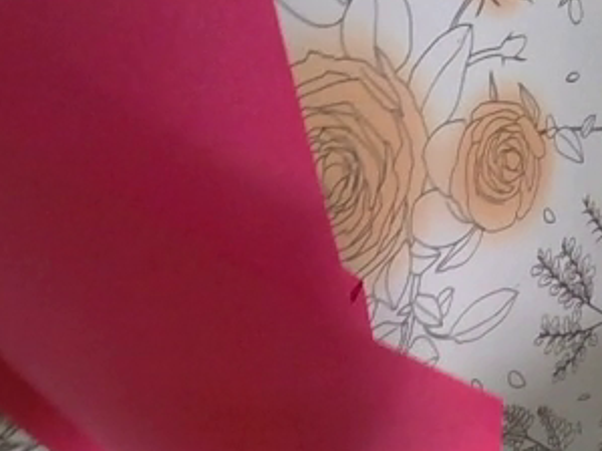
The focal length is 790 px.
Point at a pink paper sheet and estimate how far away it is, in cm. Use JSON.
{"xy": [51, 166], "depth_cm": 9.5}
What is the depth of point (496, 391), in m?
0.173
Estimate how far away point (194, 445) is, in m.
0.115
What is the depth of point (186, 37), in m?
0.103
